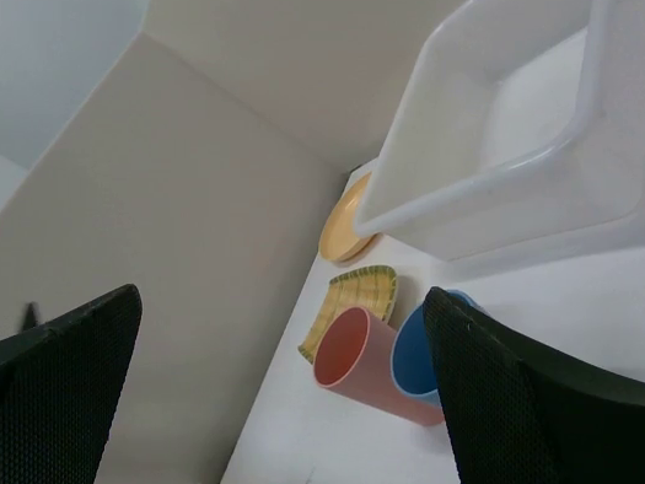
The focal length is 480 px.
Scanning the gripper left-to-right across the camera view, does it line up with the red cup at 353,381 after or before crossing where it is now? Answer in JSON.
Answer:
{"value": "after"}
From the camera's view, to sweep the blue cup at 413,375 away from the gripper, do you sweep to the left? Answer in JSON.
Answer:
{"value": "no"}
